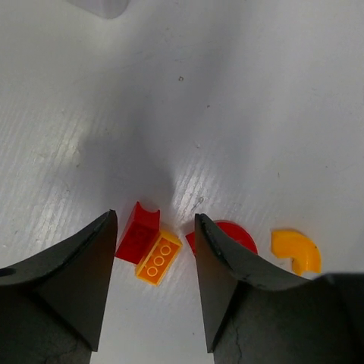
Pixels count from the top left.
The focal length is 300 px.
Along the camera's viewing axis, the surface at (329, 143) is 7.8 inches out.
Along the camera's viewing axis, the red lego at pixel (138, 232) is 6.8 inches out.
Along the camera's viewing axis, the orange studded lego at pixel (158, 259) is 7.3 inches out.
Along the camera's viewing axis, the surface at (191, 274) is 7.9 inches out.
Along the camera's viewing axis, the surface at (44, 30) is 6.0 inches out.
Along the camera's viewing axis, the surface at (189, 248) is 7.7 inches out.
